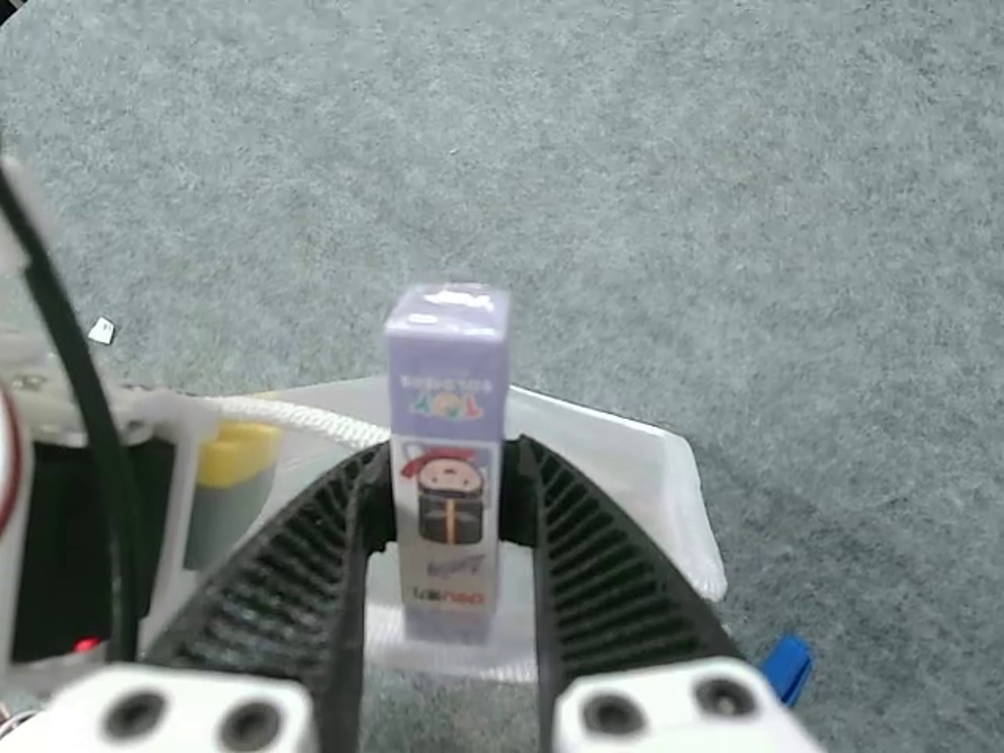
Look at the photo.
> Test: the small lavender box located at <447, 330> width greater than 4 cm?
no
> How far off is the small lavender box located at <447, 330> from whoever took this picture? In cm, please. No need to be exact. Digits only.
11
